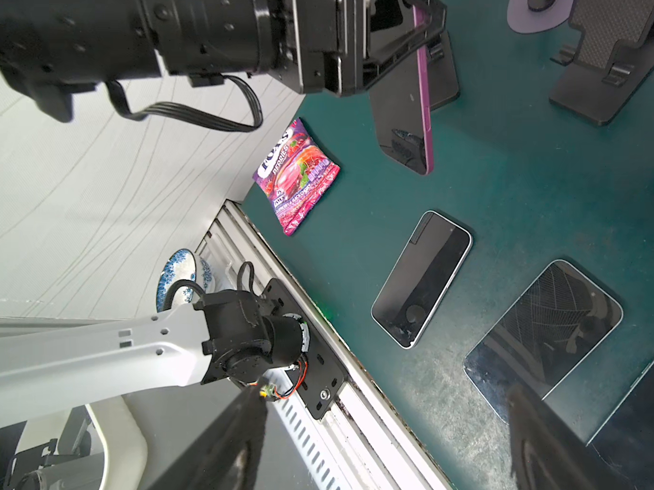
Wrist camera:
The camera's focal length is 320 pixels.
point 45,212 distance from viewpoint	21.5 inches
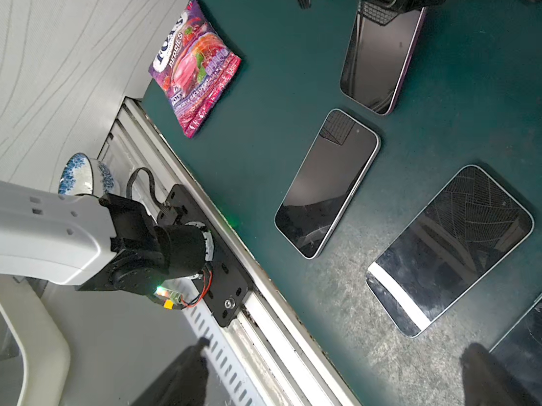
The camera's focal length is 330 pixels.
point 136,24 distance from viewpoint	22.4 inches
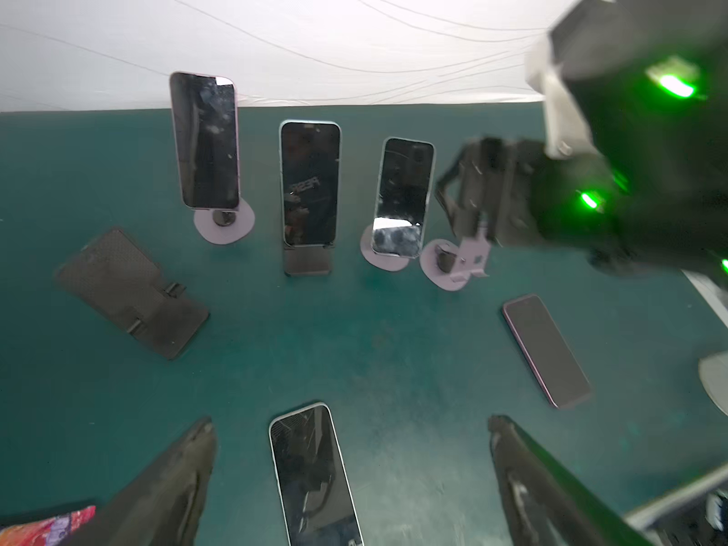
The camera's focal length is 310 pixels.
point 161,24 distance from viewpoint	17.2 inches
